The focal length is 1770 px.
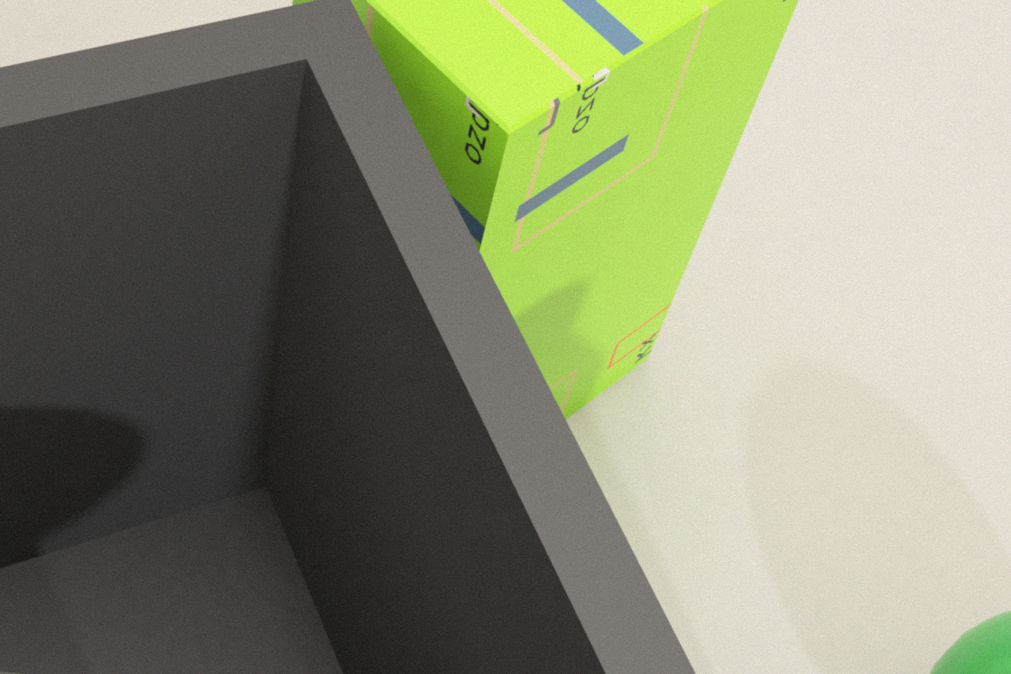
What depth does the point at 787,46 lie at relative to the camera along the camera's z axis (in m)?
0.586

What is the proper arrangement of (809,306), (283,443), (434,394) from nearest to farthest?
(434,394) → (283,443) → (809,306)

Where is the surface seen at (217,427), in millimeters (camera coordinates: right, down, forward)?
(-69, 22, 427)

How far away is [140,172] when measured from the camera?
0.333 meters

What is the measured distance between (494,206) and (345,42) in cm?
4.4

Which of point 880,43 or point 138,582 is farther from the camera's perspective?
point 880,43

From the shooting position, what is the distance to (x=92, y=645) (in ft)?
1.421

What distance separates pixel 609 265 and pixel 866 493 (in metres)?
0.121

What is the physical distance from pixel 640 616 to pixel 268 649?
0.610 feet

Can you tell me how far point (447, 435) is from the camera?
30.9 centimetres

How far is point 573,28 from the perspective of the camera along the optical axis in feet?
1.127

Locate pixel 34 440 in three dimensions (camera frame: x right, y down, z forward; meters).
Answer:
(-0.106, 0.023, 0.397)

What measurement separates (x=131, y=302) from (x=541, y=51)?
101 mm

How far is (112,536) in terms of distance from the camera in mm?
450

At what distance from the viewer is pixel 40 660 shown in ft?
1.408

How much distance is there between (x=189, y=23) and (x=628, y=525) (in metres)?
0.211

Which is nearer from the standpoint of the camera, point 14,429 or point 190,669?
point 14,429

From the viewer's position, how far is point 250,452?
0.445m

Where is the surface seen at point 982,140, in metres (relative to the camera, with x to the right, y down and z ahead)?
(0.155, -0.064, 0.577)

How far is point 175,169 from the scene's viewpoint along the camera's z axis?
337mm

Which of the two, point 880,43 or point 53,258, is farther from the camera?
point 880,43

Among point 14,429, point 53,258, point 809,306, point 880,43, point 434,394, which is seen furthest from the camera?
point 880,43

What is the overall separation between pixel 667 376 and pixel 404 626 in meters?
0.159
